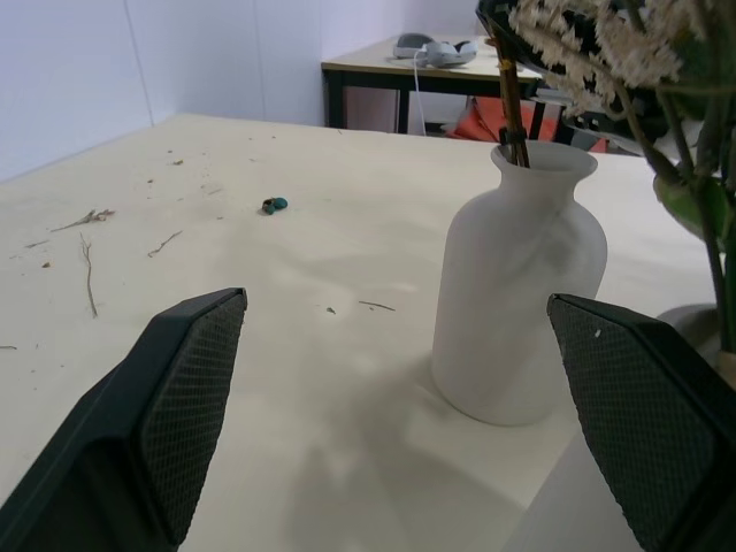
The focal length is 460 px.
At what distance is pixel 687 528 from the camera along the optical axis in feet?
0.204

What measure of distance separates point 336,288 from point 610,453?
297 millimetres

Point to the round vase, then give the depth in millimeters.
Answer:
(518,297), 214 millimeters

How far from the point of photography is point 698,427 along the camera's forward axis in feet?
0.198

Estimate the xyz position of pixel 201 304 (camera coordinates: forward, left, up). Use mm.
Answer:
(86, 32, -5)

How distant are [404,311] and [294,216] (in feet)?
0.651

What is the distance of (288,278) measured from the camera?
1.243 feet

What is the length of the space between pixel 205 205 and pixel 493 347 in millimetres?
386

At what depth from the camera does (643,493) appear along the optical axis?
0.070 m

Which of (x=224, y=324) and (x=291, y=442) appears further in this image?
(x=291, y=442)

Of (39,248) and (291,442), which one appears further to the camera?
(39,248)

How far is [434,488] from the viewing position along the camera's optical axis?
0.713 feet

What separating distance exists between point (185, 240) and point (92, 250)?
0.083 meters

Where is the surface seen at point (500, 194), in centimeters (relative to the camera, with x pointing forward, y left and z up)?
(22.0, -6.4, 4.0)

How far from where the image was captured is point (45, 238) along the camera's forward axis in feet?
1.415

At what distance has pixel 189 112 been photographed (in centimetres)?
82.3

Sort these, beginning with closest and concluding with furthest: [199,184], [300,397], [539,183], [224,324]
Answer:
[224,324]
[539,183]
[300,397]
[199,184]

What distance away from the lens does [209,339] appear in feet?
0.264
